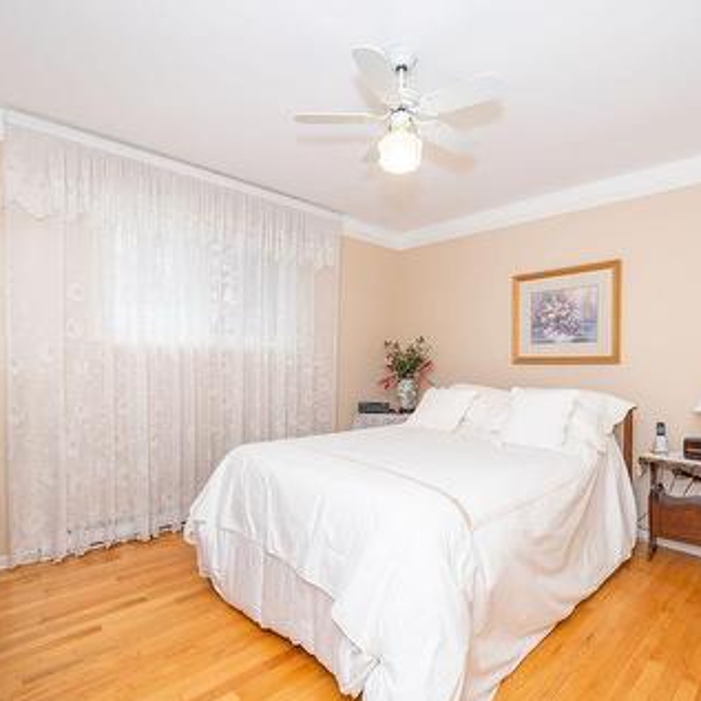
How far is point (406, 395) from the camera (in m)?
4.207
